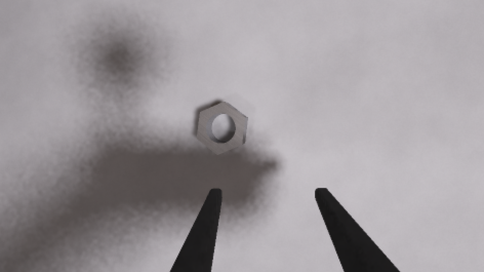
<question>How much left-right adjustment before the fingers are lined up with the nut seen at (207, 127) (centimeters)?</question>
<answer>left: 3.9</answer>
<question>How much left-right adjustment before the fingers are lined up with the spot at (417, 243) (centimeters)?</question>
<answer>right: 10.4</answer>
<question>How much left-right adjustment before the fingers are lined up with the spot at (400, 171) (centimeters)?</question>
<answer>right: 9.4</answer>
